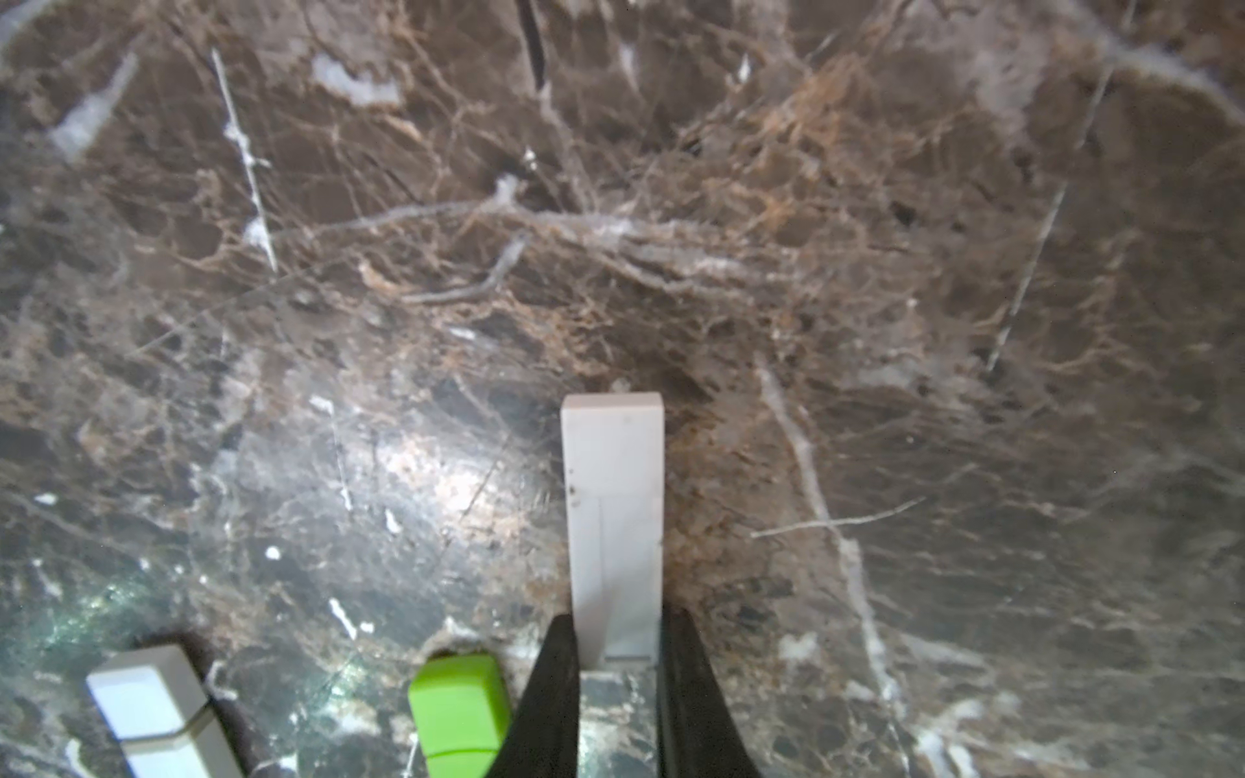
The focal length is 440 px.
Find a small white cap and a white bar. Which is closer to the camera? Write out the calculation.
Small white cap: at (144, 687), depth ≈ 9.8 cm
White bar: at (611, 425), depth ≈ 7.4 cm
Depths: 7.4 < 9.8
Answer: white bar
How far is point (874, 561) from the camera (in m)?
0.092
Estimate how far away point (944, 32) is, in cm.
7.1
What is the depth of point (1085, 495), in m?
0.088
